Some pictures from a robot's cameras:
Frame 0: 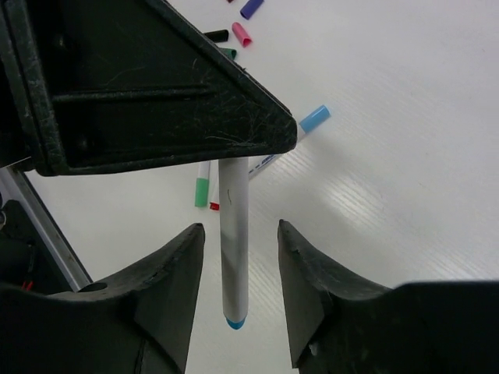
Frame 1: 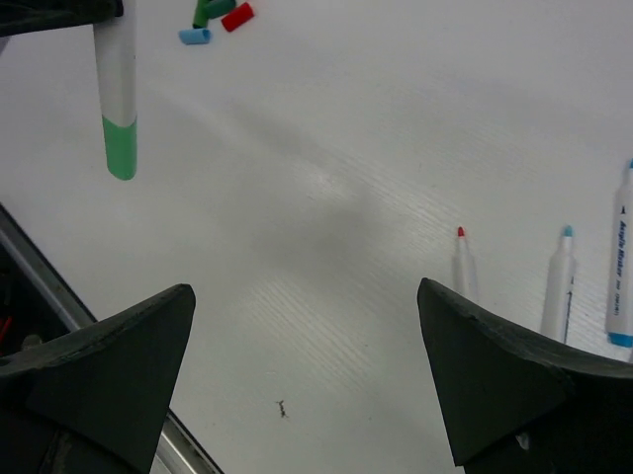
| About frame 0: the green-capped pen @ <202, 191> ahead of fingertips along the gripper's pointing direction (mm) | 130 |
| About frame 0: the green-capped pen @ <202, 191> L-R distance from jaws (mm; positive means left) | 46 |
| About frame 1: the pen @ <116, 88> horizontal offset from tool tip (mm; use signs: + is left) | 65 |
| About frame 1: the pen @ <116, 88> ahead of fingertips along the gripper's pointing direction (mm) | 46 |
